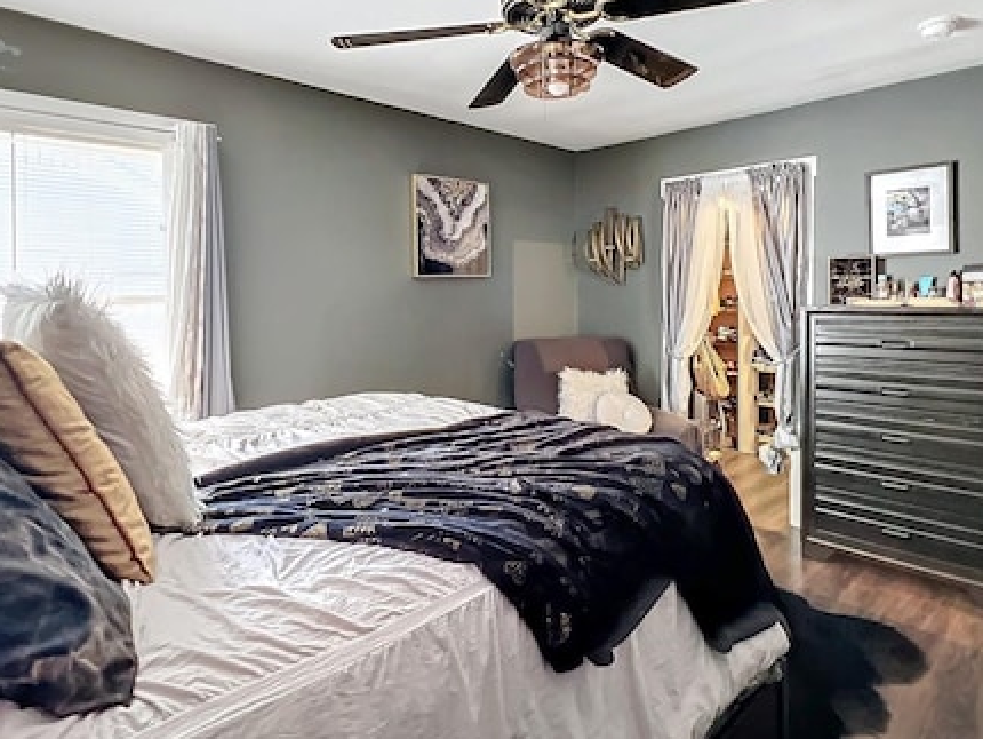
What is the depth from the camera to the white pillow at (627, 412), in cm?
422.3
